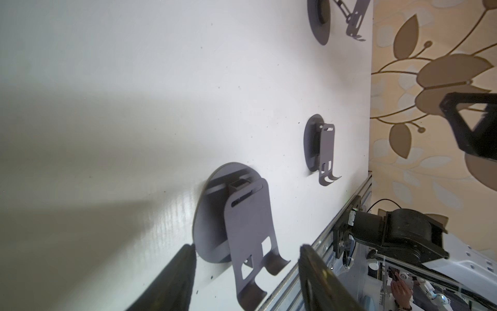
The grey round-based metal phone stand at (318,132) sits 22cm from the gripper's fingertips.
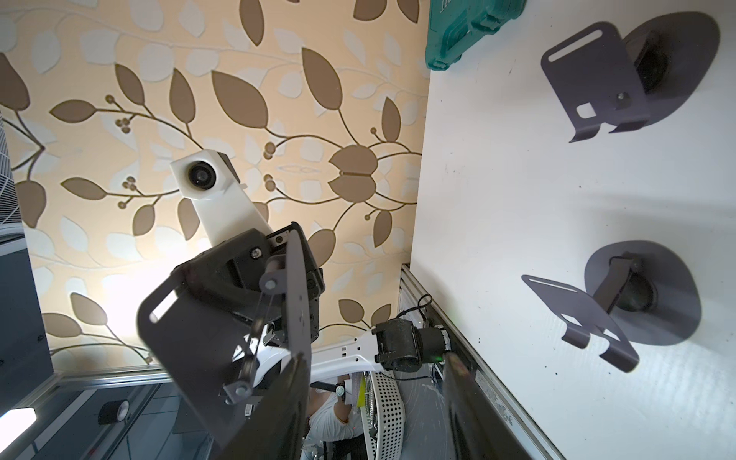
The grey round-based metal phone stand at (622,83) sits 26cm from the gripper's fingertips.
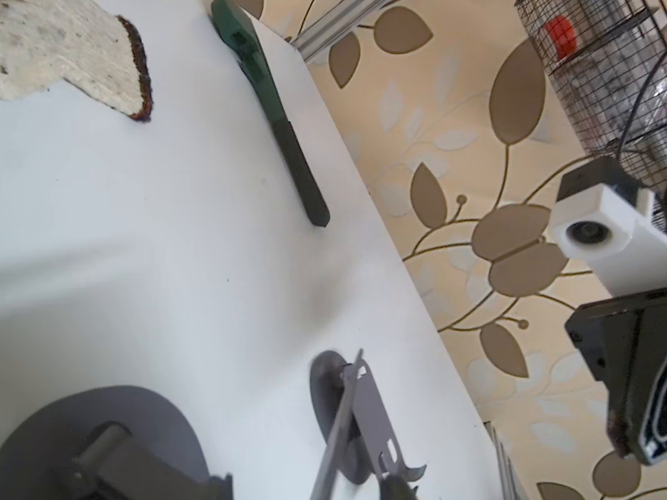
The dark green pipe wrench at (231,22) sits 40cm from the gripper's fingertips.
